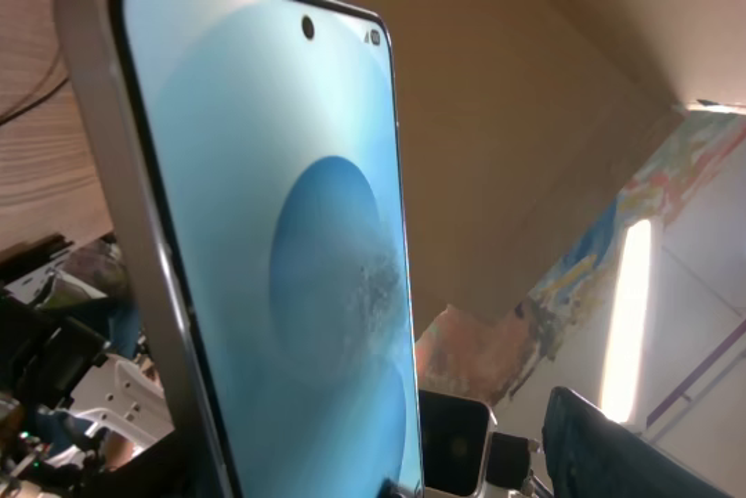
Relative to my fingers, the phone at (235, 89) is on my left.
